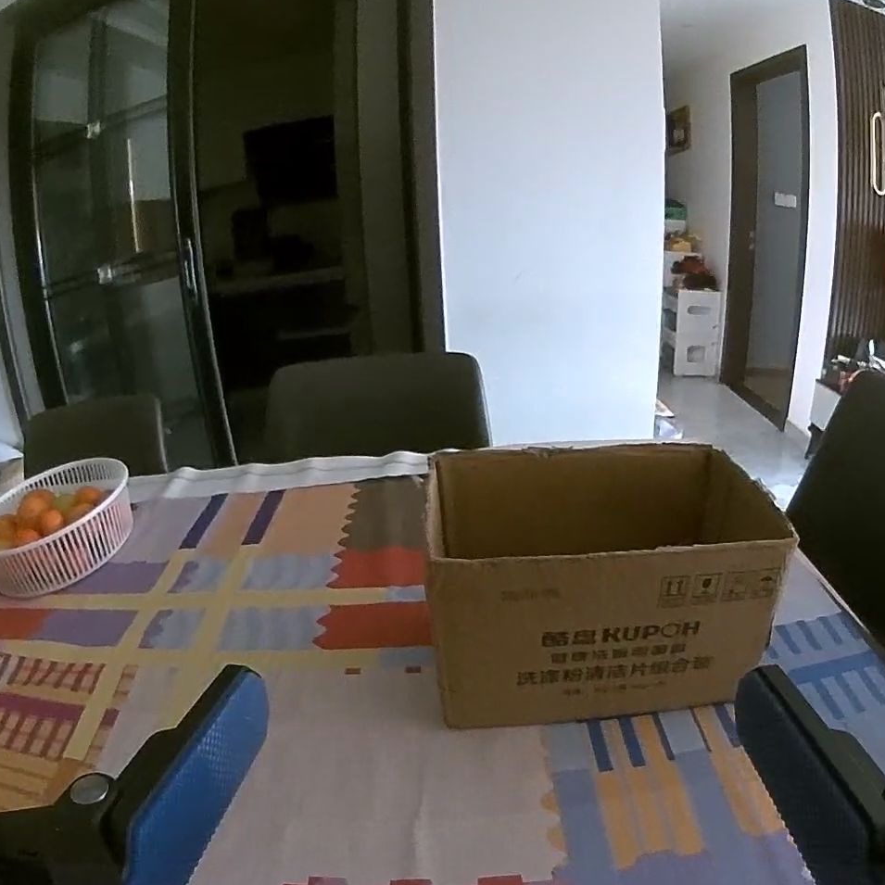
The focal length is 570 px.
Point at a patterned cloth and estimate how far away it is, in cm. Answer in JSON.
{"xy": [342, 815], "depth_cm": 32.5}
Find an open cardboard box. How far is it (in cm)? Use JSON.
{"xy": [601, 592], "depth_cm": 32.9}
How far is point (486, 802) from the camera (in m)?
0.336
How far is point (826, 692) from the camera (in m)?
0.395
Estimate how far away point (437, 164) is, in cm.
125.9
